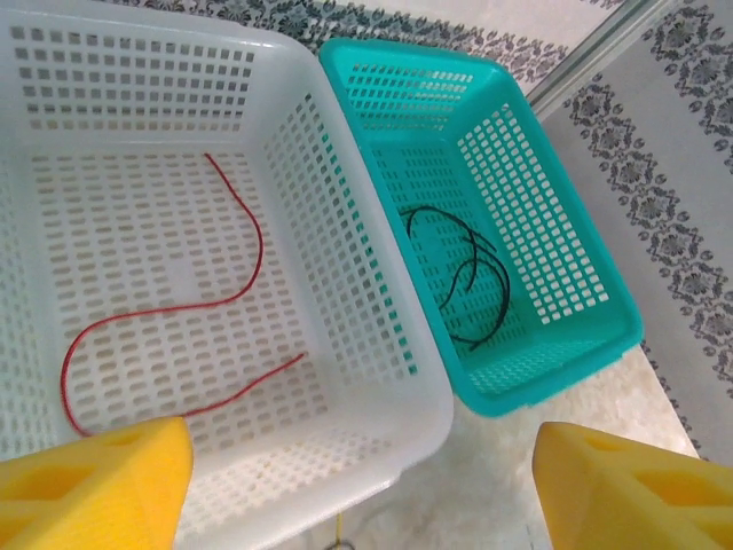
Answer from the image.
the white basket located at <338, 229> left/right of gripper = Left.
forward TCP travel left to the white basket located at <338, 229> = 27.6 cm.
